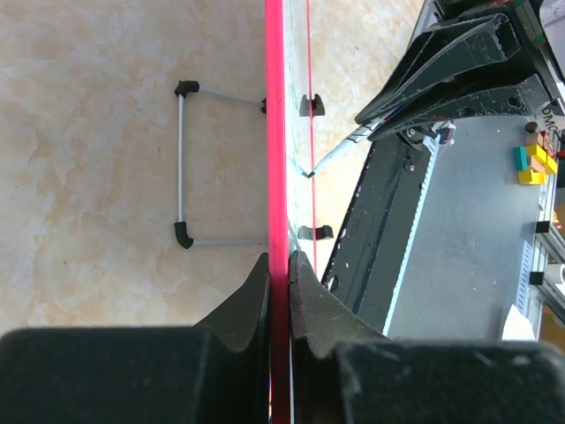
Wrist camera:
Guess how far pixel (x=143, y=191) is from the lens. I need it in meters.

0.330

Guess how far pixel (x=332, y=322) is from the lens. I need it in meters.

0.084

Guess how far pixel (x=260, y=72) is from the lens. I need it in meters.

0.424

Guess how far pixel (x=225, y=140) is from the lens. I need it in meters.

0.386

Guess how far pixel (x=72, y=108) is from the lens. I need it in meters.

0.303

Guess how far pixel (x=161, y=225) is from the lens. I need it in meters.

0.337

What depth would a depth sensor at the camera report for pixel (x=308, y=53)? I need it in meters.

0.473

